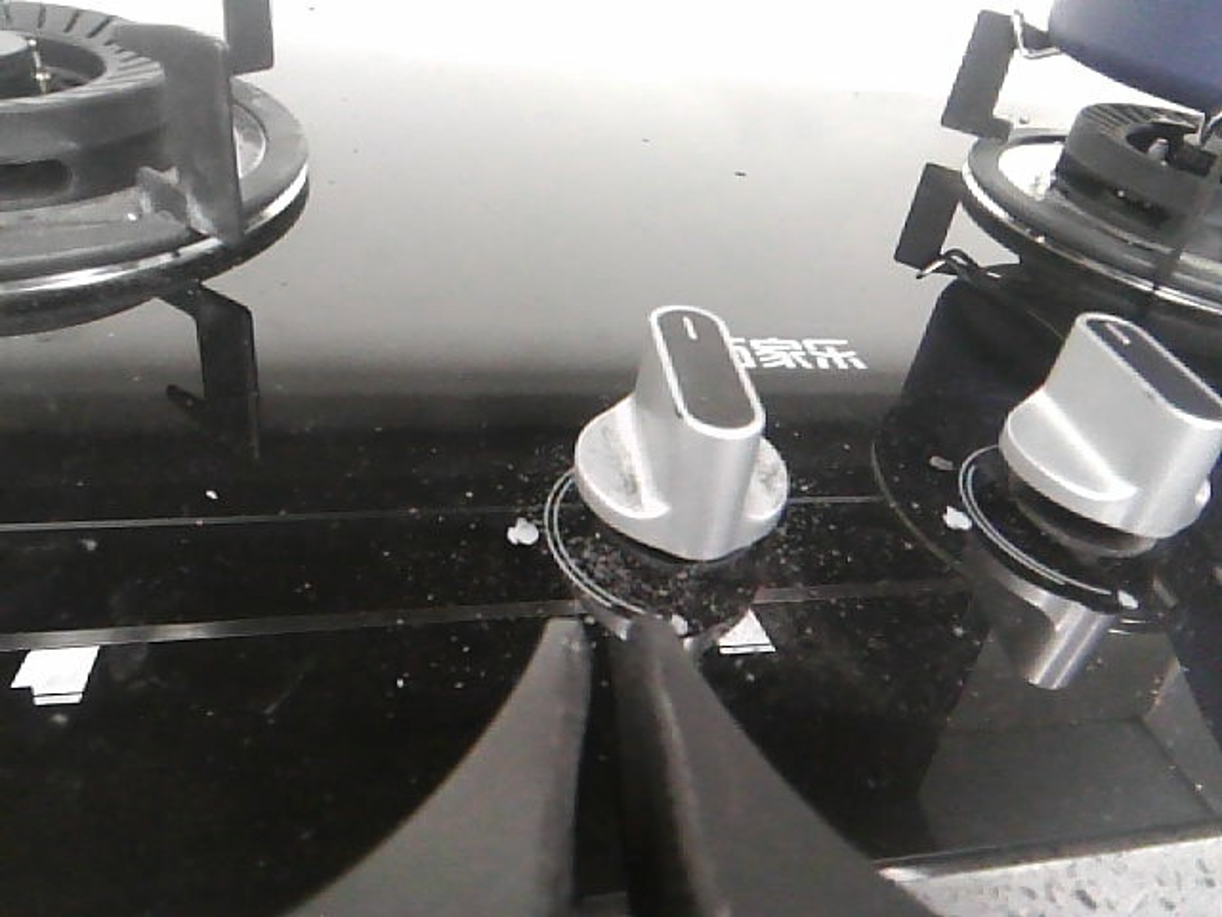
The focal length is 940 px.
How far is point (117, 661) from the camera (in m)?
0.154
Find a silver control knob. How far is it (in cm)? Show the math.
Position in the image: (680, 472)
Edge pixels: (641, 542), (742, 369)
Size in the image = sqrt((742 - 641)**2 + (542 - 369)**2) = 200 px
Actual size ~ 3.8 cm
Depth = focal length * actual size / size in the image = 940 * 3.8 / 200 = 17.9 cm
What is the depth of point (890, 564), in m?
0.198
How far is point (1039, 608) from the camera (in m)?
0.193
